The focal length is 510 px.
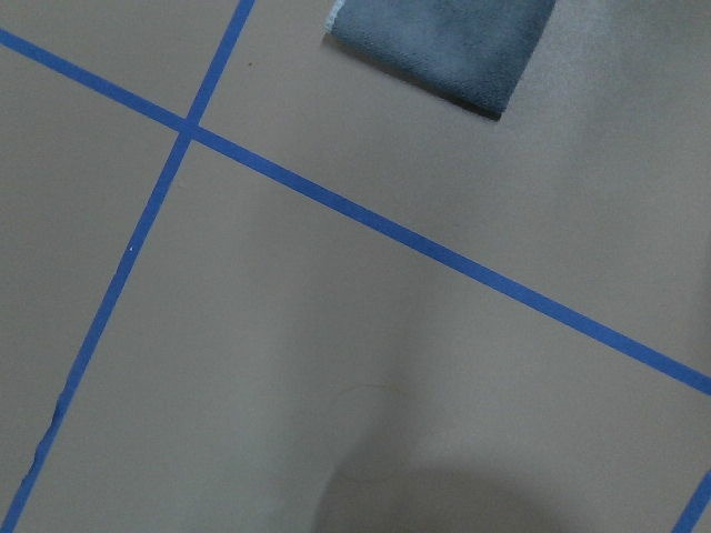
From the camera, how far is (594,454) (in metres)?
0.320

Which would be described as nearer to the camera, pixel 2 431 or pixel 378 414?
pixel 378 414

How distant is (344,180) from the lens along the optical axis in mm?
335

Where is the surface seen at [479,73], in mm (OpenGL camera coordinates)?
(74, 115, -310)

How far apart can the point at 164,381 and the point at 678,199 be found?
13.86 inches

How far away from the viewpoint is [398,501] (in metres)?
0.338

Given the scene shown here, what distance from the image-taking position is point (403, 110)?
32.8cm

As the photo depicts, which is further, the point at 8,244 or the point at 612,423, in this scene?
the point at 8,244

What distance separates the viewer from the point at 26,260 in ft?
1.215

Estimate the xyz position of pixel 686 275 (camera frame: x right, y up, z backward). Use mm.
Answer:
(198, -7, -309)

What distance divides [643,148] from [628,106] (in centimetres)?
2.7

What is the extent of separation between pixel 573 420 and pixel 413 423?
0.100 meters

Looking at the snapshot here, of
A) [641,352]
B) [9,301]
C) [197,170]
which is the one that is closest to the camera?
[641,352]

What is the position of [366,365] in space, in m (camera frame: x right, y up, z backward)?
(0.006, -0.067, -0.338)

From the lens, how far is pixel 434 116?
0.326 metres

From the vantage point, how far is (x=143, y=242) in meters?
0.357

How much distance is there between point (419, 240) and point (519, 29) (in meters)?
0.138

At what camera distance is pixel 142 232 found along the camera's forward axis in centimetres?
35.7

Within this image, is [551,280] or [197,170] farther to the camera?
[197,170]

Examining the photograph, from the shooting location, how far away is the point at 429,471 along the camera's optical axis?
1.099 ft

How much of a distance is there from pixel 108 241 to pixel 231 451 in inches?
6.69

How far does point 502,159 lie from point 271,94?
0.156 meters

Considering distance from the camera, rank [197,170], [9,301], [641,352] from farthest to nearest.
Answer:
1. [9,301]
2. [197,170]
3. [641,352]
